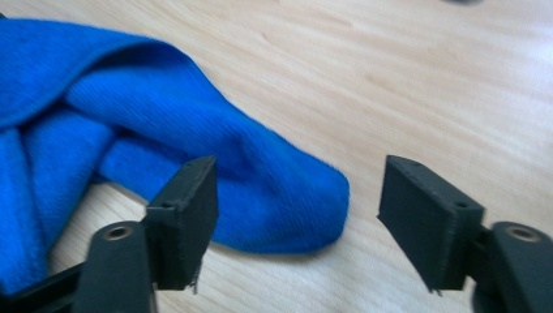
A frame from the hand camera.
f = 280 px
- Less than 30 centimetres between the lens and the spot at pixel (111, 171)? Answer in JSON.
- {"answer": true}
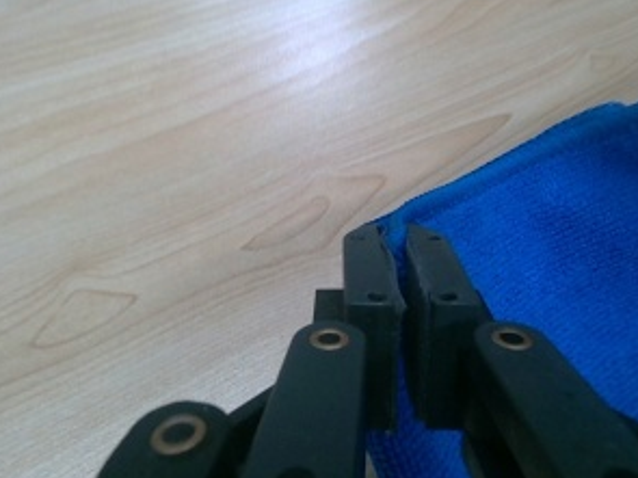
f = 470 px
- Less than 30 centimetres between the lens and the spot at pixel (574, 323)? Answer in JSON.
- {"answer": true}
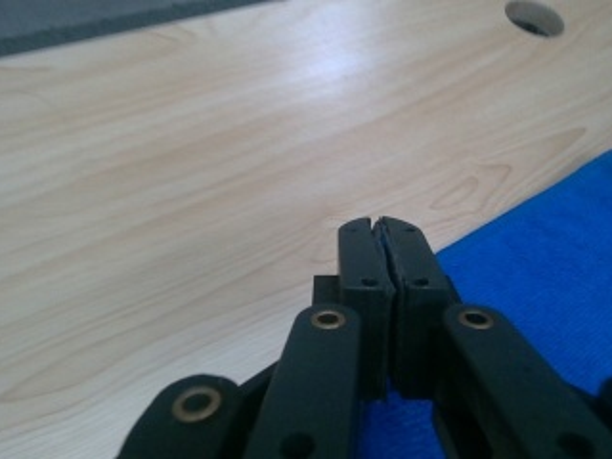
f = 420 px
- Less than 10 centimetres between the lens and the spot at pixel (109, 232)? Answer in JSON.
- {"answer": false}
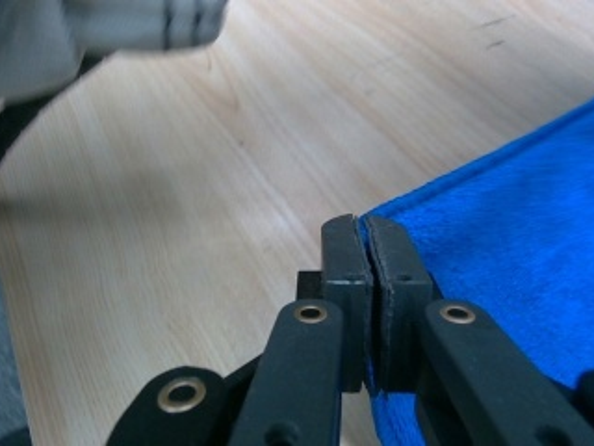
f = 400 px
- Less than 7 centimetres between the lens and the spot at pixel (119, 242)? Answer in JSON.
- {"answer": false}
